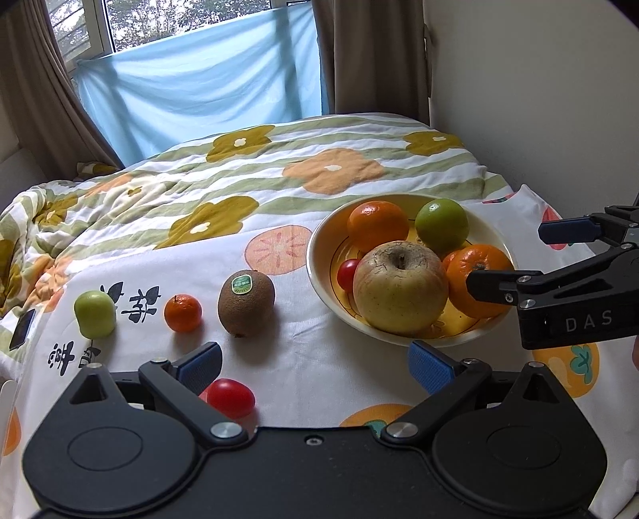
Of the cherry tomato located at (x=231, y=398) and the point at (x=173, y=111), is the latter farther from the camera? Answer: Yes
From this vantage point, how far off is the kiwi located at (x=245, y=303)? Answer: 9.4 inches
Are the camera and the point at (x=139, y=383) separated by more than 7 inches? Answer: No
